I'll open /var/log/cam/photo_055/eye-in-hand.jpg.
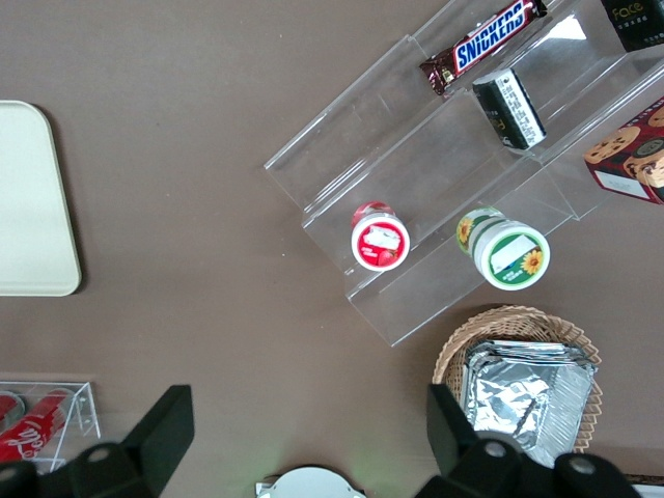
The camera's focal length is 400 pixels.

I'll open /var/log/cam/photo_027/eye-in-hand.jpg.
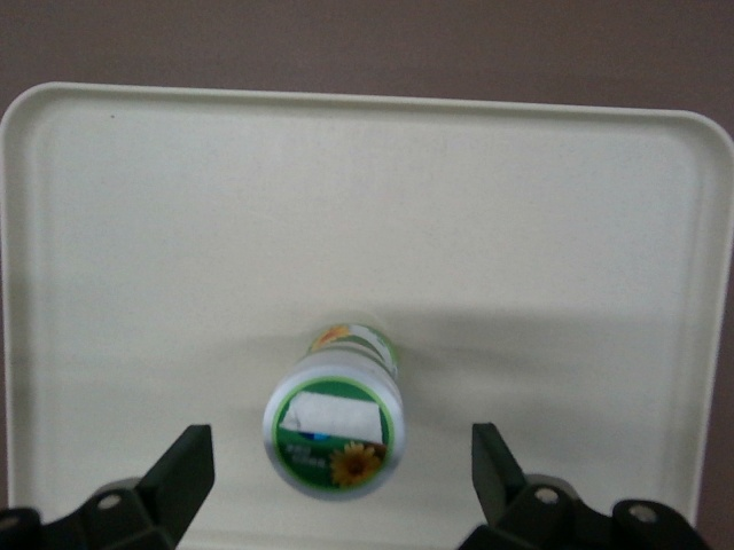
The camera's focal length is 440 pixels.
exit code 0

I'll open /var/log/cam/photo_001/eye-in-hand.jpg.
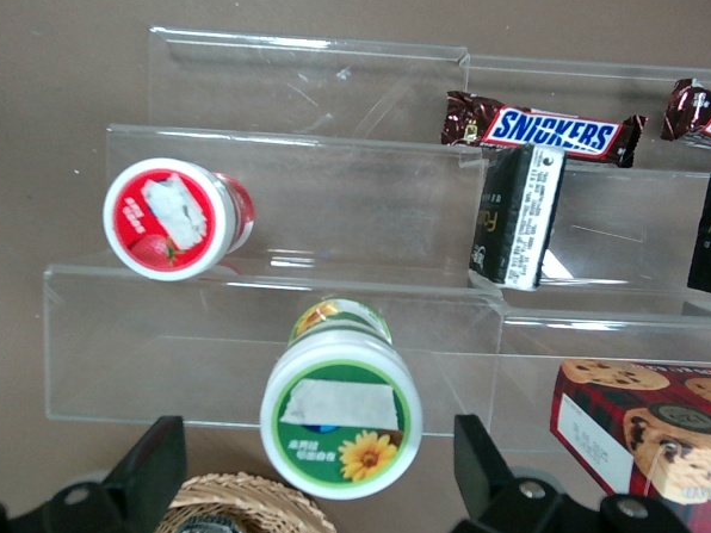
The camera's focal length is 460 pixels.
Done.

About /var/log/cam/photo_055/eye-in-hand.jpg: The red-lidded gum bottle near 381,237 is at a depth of 37.5 centimeters.
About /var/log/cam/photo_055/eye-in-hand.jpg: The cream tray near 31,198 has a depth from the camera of 53.9 centimeters.
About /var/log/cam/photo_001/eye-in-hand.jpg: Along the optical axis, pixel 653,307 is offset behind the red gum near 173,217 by 13.3 centimeters.
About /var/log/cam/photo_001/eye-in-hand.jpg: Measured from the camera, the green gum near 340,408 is 15.0 centimeters away.
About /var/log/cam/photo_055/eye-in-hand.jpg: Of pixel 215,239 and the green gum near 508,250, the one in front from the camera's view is the green gum near 508,250.
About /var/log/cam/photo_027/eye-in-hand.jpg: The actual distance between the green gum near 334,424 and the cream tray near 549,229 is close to 15.3 centimeters.
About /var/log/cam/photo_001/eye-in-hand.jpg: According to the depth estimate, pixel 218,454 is 39.4 centimeters from the camera.
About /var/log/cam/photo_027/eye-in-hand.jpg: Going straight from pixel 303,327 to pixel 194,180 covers 9.9 centimeters.
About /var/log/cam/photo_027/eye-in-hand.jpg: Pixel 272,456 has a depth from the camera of 16.6 centimeters.
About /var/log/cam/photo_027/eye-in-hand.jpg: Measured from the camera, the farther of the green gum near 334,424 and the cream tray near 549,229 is the cream tray.
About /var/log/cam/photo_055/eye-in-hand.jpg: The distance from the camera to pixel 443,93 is 48.8 centimeters.
